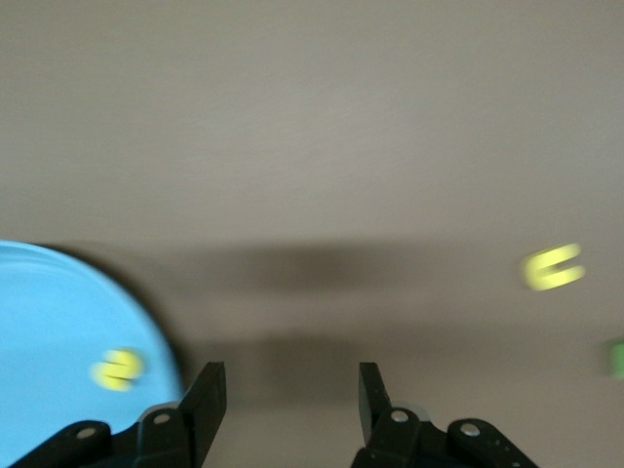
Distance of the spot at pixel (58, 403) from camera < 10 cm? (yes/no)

no

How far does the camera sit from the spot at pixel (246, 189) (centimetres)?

roughly 22.9 cm

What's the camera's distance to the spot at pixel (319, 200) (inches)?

roughly 9.1 in

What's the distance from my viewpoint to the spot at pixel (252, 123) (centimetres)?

roughly 22.5 cm

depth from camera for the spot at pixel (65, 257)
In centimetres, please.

roughly 20.8 cm

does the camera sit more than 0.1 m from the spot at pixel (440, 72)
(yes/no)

yes

